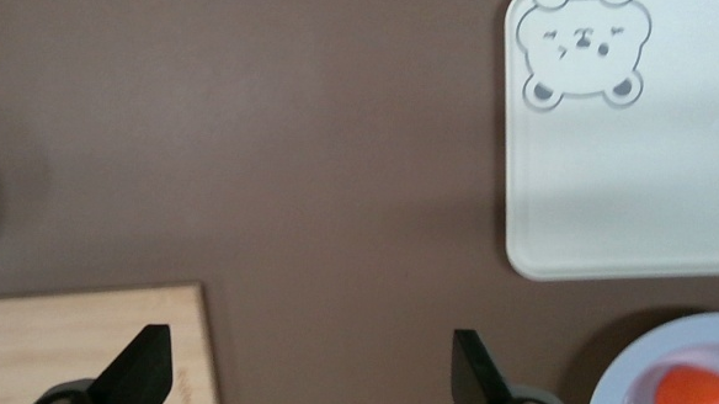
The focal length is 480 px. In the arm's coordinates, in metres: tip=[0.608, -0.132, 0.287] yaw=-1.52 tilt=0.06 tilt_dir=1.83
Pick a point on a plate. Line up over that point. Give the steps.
Plate: at (698, 341)
Where the gripper would land: (351, 209)
Offset right in the image ~ 0.313 m
Offset up in the image ~ -0.120 m
Image right, in the arm's axes = (cos(yaw), sin(yaw)) = (cos(-1.52), sin(-1.52)) = (0.051, -0.999)
Image up, in the arm's axes = (-sin(yaw), cos(yaw)) = (0.999, 0.051)
Move = offset right * image right + offset up * image up = 0.313 * (0.051, -0.999) + (-0.120) * (0.999, 0.051) = (-0.104, -0.319) m
Target = tip + move = (0.608, -0.132) + (-0.104, -0.319) = (0.504, -0.451) m
Length of the move = sqrt((-0.104)**2 + (-0.319)**2) = 0.336 m
Already lined up (within 0.02 m)? 0.336 >= 0.02, so no
